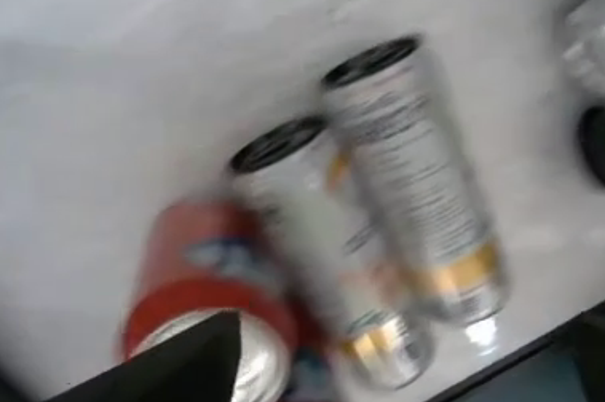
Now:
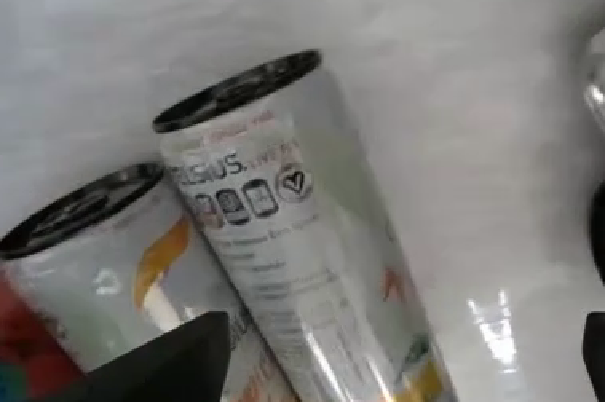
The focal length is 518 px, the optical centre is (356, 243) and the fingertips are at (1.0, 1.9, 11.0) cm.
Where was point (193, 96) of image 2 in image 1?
[333, 71]
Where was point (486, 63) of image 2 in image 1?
[502, 38]
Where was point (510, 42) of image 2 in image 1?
[515, 24]
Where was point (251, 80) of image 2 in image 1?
[377, 55]
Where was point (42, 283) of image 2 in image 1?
[274, 184]
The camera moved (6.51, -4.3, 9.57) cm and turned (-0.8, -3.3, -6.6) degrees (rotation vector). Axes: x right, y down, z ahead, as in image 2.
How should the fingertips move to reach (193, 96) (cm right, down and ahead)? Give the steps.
Match in image 1: (333, 71)
Lens distortion: small
Corrected for the turn = (333, 71) rotated by (0.8, 3.3, 6.6) degrees = (383, 63)
Disparity in x = 383 - 193 = 190 px
Pixels from centre = 383 - 356 = 27 px
Depth = (focal length * move right - pixels from centre * move ahead) / disparity = (518 * 6.51 - 27 * 9.57) / 190 = (3372.18 - 258.39) / 190 = 3113.79 / 190 = 16.4 cm
Right of the camera = (x - centre x) * depth / focal length = (193 - 356) * 16.4 / 518 = -5.2 cm
Down from the camera = (y - centre y) * depth / focal length = (96 - 243) * 16.4 / 518 = -4.7 cm
Offset = (right, down, depth) - fingertips = (-5.2, -4.7, 16.4) - (1.0, 1.9, 11.0) = (-6.2, -6.6, 5.4) cm
Between the fingers? no
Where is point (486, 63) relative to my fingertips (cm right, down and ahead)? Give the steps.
Match in image 1: (502, 38)
Lens distortion: small
Corrected for the turn = (502, 38) rotated by (0.8, 3.3, 6.6) degrees = (559, 46)
Disparity in x = 559 - 486 = 73 px
Pixels from centre = 559 - 356 = 203 px
Depth = (focal length * move right - pixels from centre * move ahead) / disparity = (518 * 6.51 - 203 * 9.57) / 73 = (3372.18 - 1942.71) / 73 = 1429.47 / 73 = 19.6 cm
Right of the camera = (x - centre x) * depth / focal length = (486 - 356) * 19.6 / 518 = 4.9 cm
Down from the camera = (y - centre y) * depth / focal length = (63 - 243) * 19.6 / 518 = -6.8 cm
Offset = (right, down, depth) - fingertips = (4.9, -6.8, 19.6) - (1.0, 1.9, 11.0) = (3.9, -8.7, 8.6) cm
Between the fingers? no
